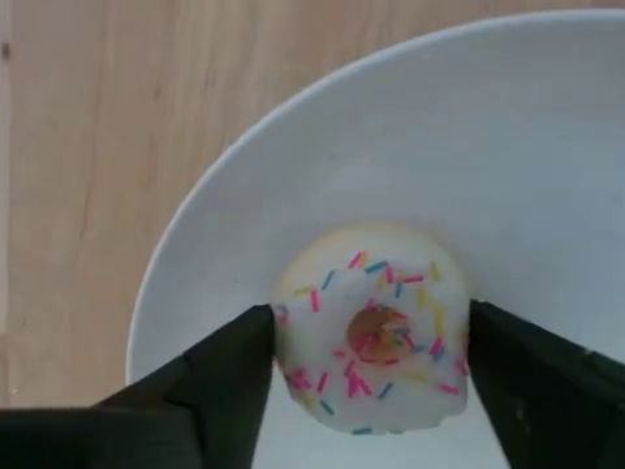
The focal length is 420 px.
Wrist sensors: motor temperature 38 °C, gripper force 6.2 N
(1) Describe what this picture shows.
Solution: A gripper with two dark fingers is around a white-iced donut with colorful sprinkles on a white plate, which sits on a light wooden surface.
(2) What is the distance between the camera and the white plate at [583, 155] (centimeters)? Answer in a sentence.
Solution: In camera coordinates, the white plate at [583, 155] has a depth of 8.6 centimetres.
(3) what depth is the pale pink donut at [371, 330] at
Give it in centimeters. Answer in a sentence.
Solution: From the lens, the pale pink donut at [371, 330] is about 9.2 centimetres away.
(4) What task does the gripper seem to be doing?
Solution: It seems to be picking up a donut from a plate or setting it down there.
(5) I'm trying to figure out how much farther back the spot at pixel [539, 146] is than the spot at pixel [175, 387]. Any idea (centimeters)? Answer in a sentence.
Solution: From the viewpoint, the spot at pixel [539, 146] is farther than the spot at pixel [175, 387] by approximately 2.3 centimetres.
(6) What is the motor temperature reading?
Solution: 38 °C
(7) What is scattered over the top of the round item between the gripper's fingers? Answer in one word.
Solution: Sprinkles
